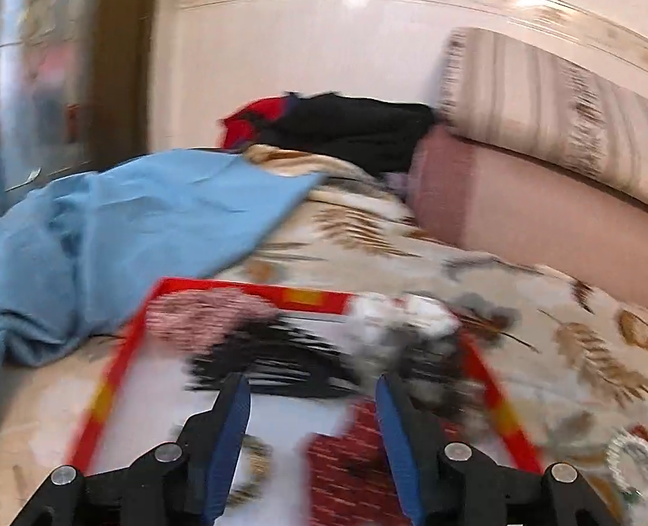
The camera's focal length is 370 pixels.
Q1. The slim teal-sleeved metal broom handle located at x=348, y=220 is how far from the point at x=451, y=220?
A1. I can't see the slim teal-sleeved metal broom handle here.

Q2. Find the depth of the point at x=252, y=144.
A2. The camera is 28.6 in from the point at x=252, y=144.

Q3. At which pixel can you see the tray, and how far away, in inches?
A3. x=107, y=395, 7.2 in

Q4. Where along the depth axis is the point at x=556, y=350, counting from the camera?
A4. That's 13.1 in.

